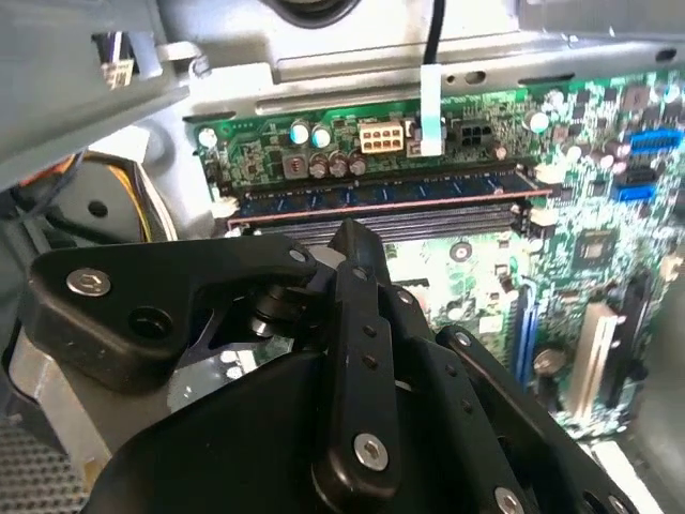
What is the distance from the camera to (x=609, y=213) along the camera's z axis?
217mm

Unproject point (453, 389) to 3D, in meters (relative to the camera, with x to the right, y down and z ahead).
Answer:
(0.022, 0.027, 0.085)

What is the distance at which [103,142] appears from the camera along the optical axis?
16.7 cm

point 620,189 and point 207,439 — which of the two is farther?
point 620,189

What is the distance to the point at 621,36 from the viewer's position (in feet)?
0.399

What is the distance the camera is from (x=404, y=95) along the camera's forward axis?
0.632ft

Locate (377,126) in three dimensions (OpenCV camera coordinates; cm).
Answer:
(1.5, -5.6, 18.4)

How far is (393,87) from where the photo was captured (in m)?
0.194

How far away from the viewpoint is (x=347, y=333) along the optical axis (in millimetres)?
87

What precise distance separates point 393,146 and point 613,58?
109mm

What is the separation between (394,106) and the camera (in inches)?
7.44

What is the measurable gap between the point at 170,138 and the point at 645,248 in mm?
254

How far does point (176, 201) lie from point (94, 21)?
0.102 m

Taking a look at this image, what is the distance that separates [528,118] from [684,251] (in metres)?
0.122

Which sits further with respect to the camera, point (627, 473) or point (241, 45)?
point (627, 473)

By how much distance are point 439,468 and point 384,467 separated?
0.65 inches

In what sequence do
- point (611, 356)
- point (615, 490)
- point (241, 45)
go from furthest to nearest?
1. point (611, 356)
2. point (241, 45)
3. point (615, 490)

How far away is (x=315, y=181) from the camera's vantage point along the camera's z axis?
199mm

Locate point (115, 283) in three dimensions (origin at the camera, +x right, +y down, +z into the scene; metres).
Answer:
(-0.039, 0.005, 0.072)

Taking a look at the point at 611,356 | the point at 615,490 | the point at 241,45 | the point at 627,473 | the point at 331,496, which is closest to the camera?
the point at 331,496

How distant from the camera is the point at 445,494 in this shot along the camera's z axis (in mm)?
68

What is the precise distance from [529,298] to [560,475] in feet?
0.509
